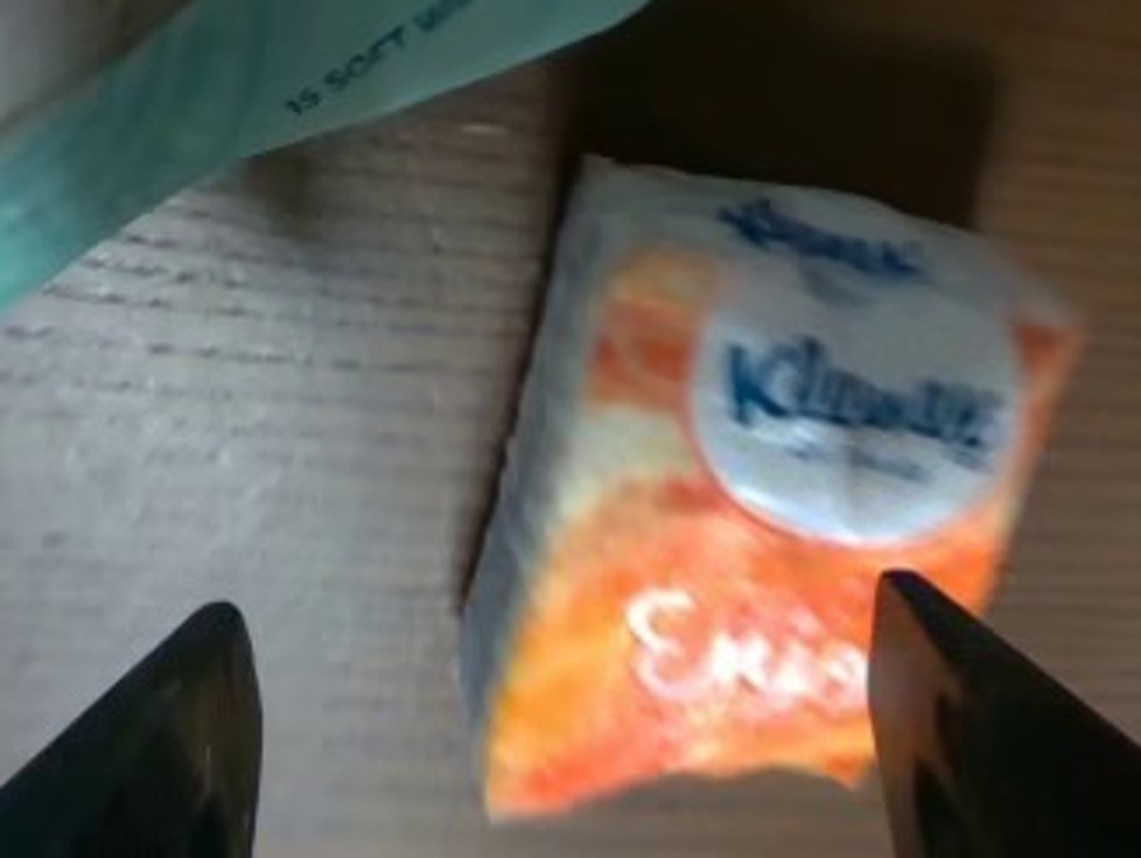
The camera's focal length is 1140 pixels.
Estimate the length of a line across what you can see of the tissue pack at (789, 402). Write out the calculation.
Physical size ≈ 6.4 cm
Endpoints: (696, 775), (842, 194)
Size in pixels = √((842 - 696)² + (775 - 194)²) = 599 px
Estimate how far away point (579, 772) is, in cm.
12.2
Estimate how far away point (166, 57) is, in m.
0.084
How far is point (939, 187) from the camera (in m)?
0.140
